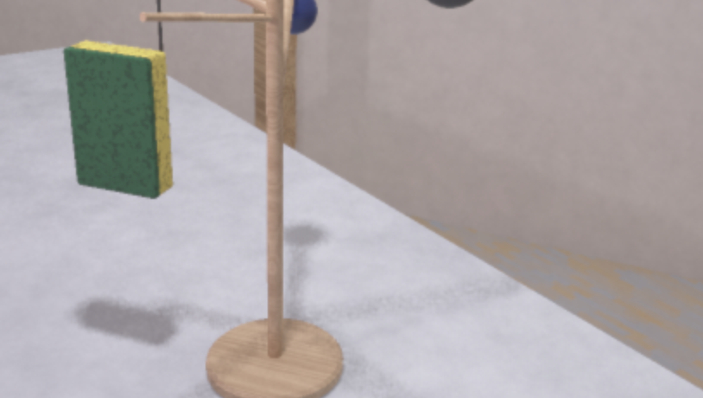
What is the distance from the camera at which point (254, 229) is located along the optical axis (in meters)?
0.95

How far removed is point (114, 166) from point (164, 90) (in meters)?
0.07

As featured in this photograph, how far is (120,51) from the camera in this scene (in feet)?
2.08

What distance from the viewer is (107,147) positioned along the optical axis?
2.162 ft

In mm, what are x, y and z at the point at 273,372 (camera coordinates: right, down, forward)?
(-62, 139, 695)

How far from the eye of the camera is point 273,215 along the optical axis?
0.66 meters

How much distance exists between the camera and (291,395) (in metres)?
0.67

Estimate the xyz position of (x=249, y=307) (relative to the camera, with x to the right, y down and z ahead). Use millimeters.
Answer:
(-95, 101, 806)

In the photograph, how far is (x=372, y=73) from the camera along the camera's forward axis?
2898 mm

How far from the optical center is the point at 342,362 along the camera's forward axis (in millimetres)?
716

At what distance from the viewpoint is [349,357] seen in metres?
0.74

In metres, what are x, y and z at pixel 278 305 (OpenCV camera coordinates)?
(-0.058, 0.085, 0.691)

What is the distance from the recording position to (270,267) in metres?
0.68
